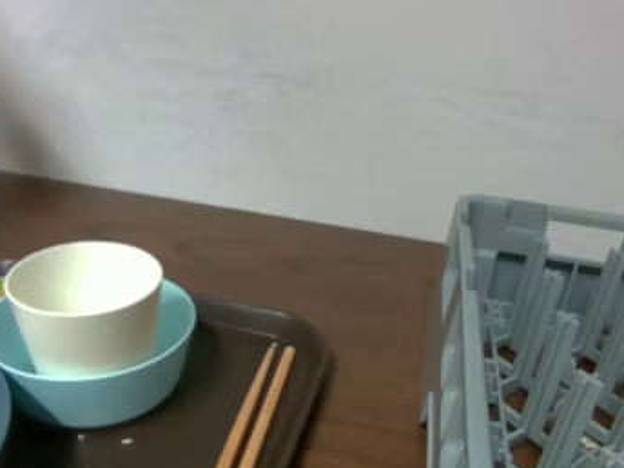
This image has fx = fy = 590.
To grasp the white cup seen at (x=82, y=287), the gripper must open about 7 centimetres.
